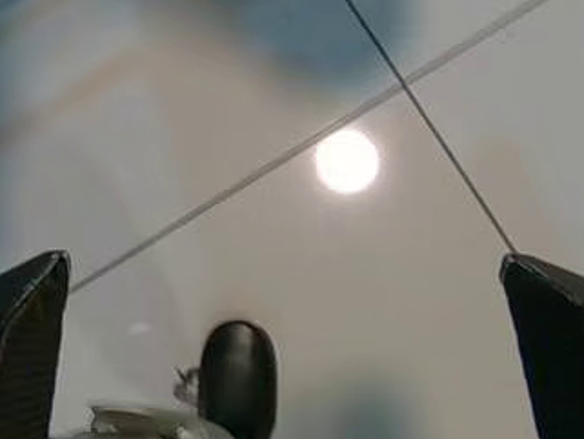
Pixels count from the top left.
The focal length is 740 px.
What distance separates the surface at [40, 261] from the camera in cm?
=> 10.4 cm.
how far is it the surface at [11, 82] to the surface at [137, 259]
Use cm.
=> 23.4 cm.
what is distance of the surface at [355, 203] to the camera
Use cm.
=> 63.2 cm.
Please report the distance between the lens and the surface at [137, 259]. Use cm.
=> 64.3 cm.
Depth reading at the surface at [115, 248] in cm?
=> 64.8 cm.
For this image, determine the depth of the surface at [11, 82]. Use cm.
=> 70.8 cm.
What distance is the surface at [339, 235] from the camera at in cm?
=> 63.0 cm.
